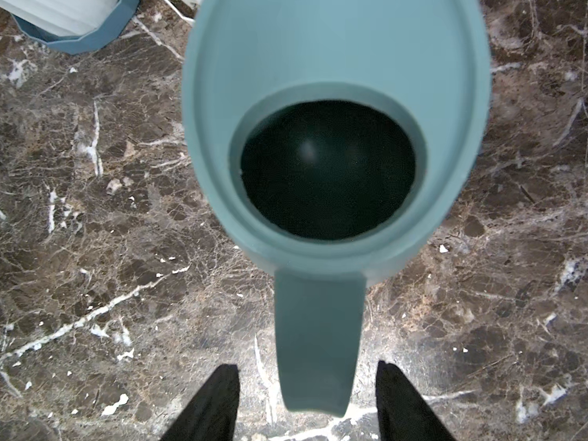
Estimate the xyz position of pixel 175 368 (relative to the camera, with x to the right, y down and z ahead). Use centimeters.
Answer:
(-10.9, 12.7, 24.6)

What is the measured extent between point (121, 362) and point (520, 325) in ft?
1.16

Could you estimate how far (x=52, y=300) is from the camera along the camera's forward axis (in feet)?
0.88

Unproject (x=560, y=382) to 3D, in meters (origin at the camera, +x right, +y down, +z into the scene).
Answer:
(0.212, 0.120, 0.201)

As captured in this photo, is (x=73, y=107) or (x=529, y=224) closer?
(x=529, y=224)

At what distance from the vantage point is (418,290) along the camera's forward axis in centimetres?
21.9

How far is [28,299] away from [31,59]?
0.758 feet

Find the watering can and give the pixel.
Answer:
[334,53]

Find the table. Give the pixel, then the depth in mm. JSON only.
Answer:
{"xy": [52, 225], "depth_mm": 274}

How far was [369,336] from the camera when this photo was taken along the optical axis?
223mm

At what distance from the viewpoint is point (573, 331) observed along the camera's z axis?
201 mm

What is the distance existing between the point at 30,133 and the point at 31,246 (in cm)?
10.8

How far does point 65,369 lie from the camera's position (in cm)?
26.3

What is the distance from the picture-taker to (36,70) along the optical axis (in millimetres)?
286

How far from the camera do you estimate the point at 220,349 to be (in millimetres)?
241

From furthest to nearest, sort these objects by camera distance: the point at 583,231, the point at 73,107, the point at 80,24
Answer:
the point at 73,107 > the point at 80,24 > the point at 583,231

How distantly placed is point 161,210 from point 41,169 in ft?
0.45

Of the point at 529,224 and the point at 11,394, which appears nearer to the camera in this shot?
the point at 529,224

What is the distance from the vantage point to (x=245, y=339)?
23.8 centimetres
